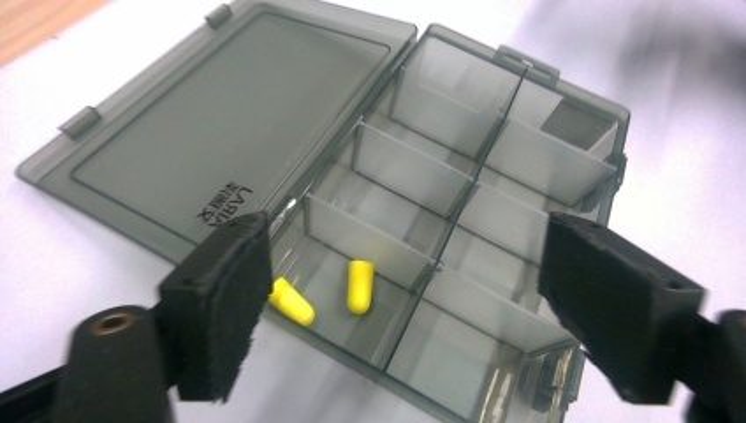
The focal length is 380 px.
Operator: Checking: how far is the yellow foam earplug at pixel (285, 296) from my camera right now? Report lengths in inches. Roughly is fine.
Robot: It's roughly 7 in from the lens.
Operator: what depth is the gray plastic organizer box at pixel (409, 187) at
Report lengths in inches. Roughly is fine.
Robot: Close to 8 in.
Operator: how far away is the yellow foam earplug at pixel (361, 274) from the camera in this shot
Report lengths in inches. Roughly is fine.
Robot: Roughly 7 in.
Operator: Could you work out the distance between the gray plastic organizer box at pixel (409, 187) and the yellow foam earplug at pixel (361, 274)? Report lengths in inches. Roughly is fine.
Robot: Roughly 2 in in a straight line.
